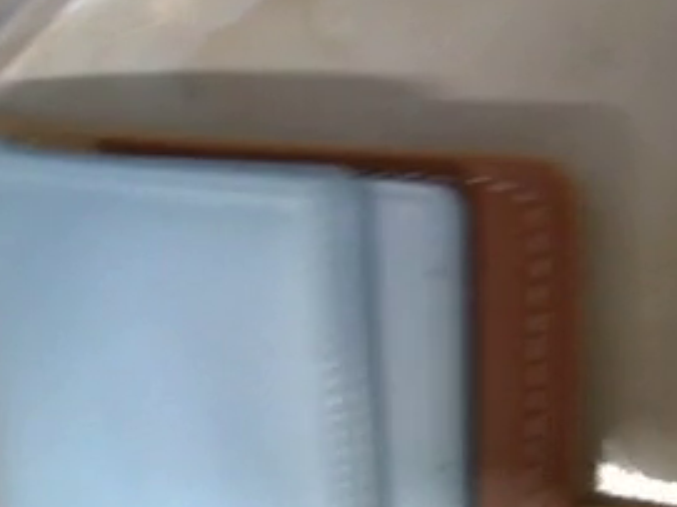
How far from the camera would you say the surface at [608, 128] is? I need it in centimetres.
10.0
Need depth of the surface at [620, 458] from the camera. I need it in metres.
0.109
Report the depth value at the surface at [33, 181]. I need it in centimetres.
12.4
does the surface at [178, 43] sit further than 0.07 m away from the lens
yes
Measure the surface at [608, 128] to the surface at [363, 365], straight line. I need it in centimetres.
3.8
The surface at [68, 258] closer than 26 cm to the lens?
yes
